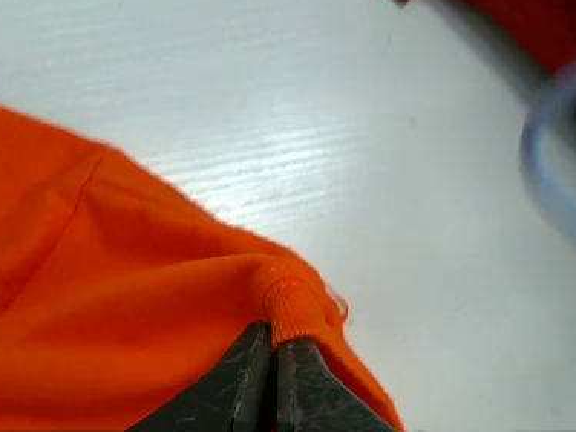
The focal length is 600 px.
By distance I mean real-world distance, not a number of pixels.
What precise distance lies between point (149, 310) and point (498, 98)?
0.716 feet

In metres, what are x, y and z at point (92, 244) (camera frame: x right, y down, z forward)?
(-0.068, 0.010, 0.209)

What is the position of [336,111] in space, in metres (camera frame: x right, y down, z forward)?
(0.022, -0.047, 0.278)

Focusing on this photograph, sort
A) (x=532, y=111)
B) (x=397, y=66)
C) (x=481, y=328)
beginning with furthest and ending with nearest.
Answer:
1. (x=532, y=111)
2. (x=397, y=66)
3. (x=481, y=328)

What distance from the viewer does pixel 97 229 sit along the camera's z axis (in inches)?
8.29

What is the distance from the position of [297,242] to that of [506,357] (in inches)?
4.49

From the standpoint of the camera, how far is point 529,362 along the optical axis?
0.277 metres

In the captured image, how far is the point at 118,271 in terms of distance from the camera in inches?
8.11

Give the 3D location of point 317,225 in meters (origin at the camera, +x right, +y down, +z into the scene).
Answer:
(0.013, 0.005, 0.257)

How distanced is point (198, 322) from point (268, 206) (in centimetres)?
7.4

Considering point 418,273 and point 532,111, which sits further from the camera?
point 532,111

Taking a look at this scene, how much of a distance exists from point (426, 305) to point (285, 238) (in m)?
0.072

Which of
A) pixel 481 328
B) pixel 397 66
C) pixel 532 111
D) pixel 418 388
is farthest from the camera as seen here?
pixel 532 111

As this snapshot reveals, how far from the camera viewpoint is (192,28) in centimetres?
26.3

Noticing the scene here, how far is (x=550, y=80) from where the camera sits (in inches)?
13.14

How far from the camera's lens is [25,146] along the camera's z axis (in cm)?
21.8

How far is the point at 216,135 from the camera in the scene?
0.252 metres

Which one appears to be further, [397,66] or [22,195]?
[397,66]

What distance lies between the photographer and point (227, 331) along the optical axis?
19.0 centimetres

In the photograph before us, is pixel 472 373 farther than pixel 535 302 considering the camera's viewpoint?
No

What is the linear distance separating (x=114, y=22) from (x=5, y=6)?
4.0cm

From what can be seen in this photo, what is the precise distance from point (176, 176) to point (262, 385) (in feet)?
0.476

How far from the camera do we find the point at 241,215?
24.6 cm
